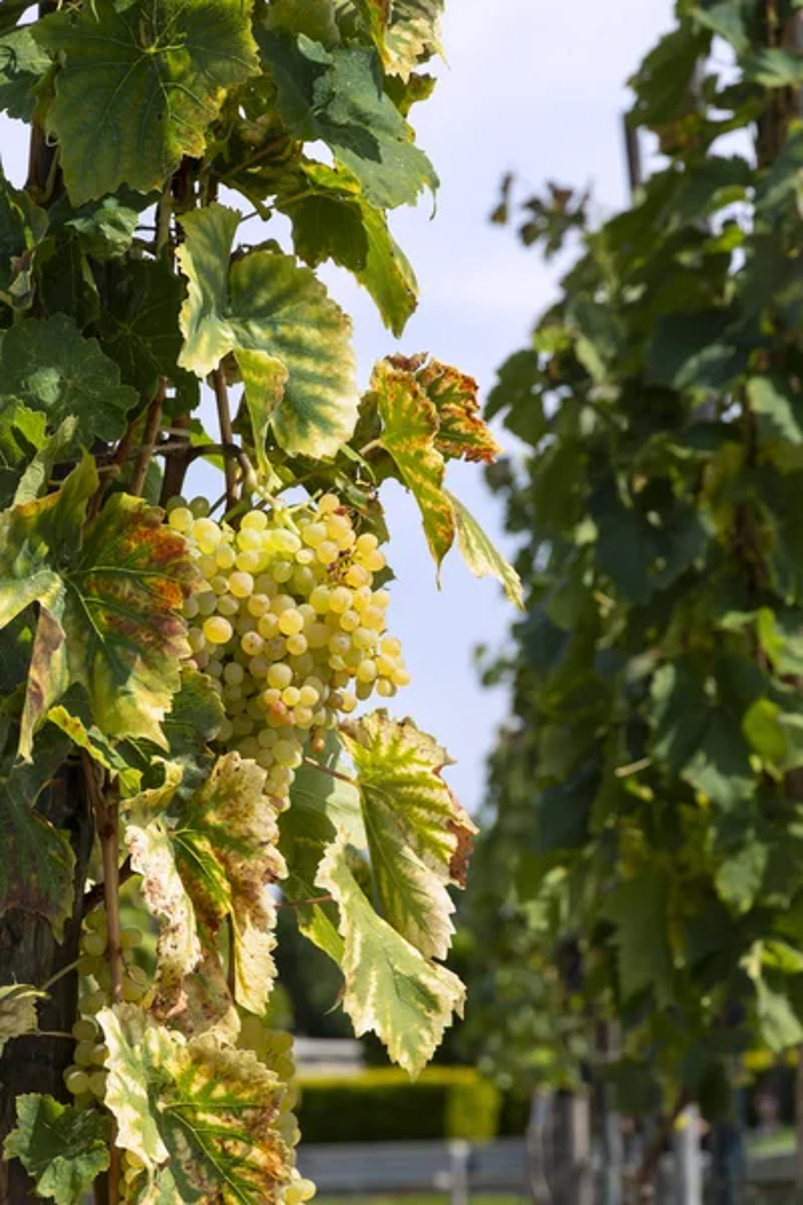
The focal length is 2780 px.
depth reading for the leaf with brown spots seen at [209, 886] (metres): 1.61
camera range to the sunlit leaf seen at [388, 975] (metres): 1.66
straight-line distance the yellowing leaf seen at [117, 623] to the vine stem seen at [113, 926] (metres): 0.19
